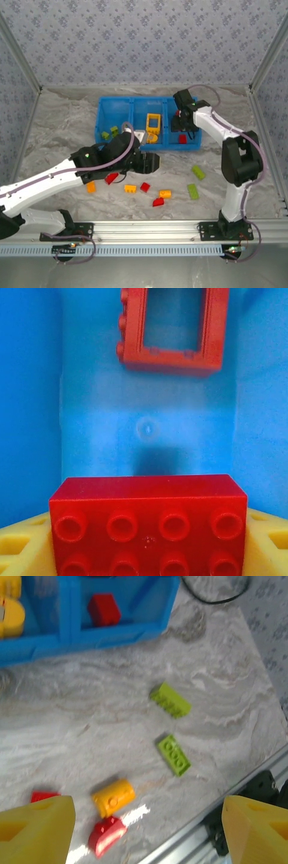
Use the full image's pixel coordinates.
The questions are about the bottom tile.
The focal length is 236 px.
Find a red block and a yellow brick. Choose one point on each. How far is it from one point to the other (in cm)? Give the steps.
Red block: pixel (105, 609), depth ≈ 33.6 cm
Yellow brick: pixel (113, 797), depth ≈ 29.3 cm
Difference in the image plane ≈ 25.6 cm
Depth difference = 33.6 − 29.3 = 4.3 cm
Distance = √(difference in the image plane² + depth difference²) = √(25.6² + 4.3²) = 26.0 cm
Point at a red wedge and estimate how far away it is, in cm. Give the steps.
Pixel: (107, 836)
Opposite edges: (90, 848), (120, 818)
Apparent size = √((120 − 90)² + (848 − 818)²) = 42 px
Physical size ≈ 5.0 cm
Depth = focal length × physical size / apparent size = 236 × 5.0 / 42 = 28.1 cm
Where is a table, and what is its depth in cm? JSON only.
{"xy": [71, 726], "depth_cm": 31.6}
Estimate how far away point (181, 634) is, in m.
0.450
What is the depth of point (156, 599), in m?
0.331
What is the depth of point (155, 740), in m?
0.375
